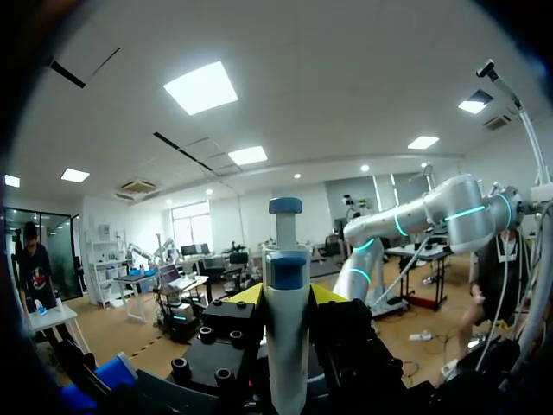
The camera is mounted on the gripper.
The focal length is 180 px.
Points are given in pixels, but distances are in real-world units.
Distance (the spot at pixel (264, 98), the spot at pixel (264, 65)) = 0.5 meters
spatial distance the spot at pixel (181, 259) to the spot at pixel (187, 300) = 3.1 meters
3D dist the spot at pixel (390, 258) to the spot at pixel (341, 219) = 1.9 meters
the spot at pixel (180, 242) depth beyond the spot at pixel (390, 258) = 0.8 meters
